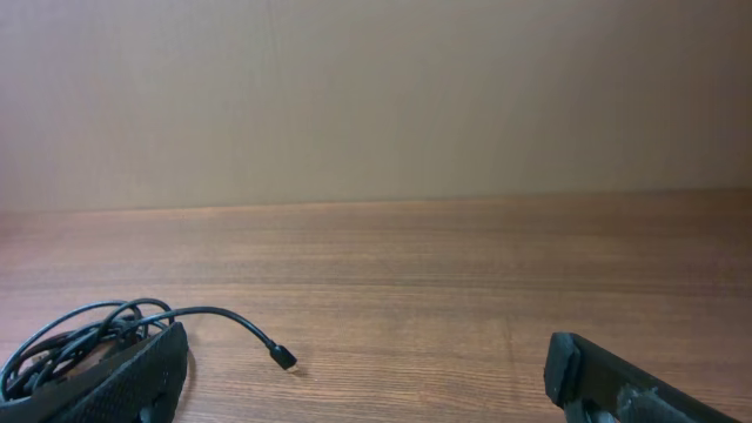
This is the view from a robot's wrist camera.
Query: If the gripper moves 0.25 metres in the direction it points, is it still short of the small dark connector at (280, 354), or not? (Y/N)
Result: N
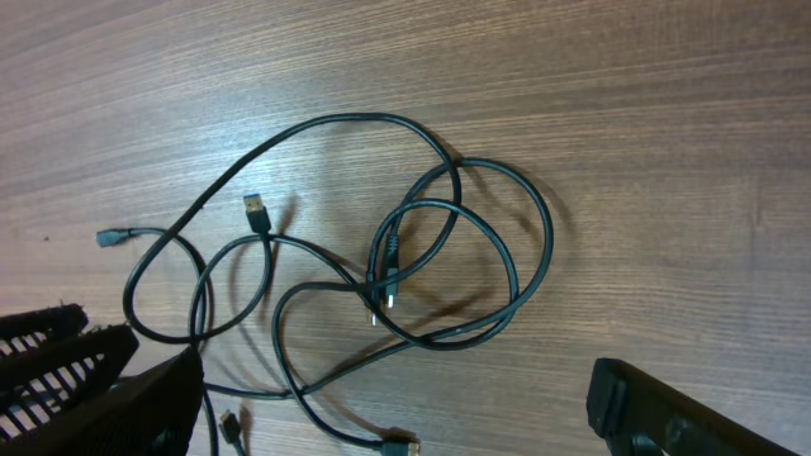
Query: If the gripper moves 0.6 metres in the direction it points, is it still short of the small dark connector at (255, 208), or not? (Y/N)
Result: N
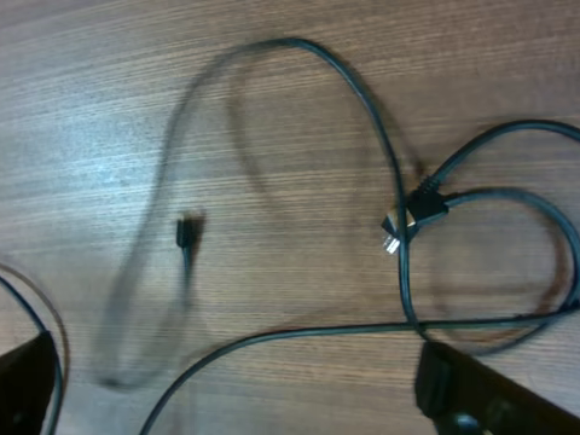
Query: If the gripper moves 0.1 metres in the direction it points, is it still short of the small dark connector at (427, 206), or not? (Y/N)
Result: Y
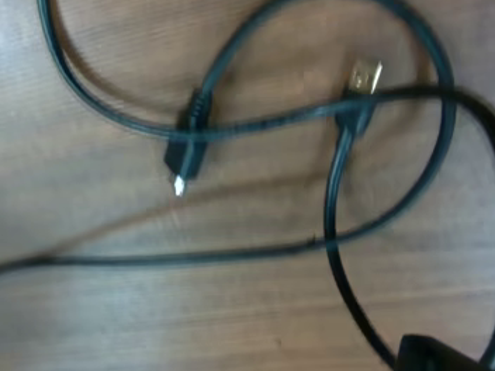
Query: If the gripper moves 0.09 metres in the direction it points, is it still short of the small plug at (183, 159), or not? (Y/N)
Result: Y
